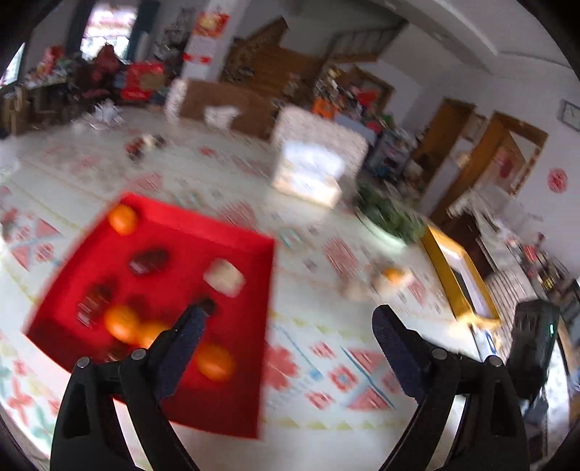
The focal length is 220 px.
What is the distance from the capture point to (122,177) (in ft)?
1.022

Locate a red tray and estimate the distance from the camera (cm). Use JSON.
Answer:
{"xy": [250, 261], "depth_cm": 29.2}

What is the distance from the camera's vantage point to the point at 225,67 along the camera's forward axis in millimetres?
2373

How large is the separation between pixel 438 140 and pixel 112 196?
13.737ft

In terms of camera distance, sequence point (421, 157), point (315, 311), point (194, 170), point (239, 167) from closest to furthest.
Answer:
point (315, 311) → point (194, 170) → point (239, 167) → point (421, 157)

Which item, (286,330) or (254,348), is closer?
(254,348)

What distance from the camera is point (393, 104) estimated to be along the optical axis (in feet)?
12.249

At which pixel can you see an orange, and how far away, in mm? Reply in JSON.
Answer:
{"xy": [393, 274], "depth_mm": 359}

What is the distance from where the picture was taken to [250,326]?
8.91 inches

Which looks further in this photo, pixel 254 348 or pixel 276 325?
pixel 276 325

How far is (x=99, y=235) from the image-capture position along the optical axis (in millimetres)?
206

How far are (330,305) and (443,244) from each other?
55.6 cm

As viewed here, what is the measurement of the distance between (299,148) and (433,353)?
1.459ft

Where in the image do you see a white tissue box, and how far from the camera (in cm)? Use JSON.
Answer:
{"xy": [308, 174], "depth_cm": 44.3}

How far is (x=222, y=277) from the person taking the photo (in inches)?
8.69

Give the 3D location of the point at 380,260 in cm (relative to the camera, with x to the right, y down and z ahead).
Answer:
(18.4, 3.2, 42.3)

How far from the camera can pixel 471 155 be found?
1.963m

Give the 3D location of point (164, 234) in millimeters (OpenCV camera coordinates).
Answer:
(-166, -13, 264)

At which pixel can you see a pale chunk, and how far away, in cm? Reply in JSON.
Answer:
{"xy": [225, 277], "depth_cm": 22.3}

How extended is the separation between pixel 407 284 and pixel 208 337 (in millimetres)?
378

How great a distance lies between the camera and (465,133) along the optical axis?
6.823 feet
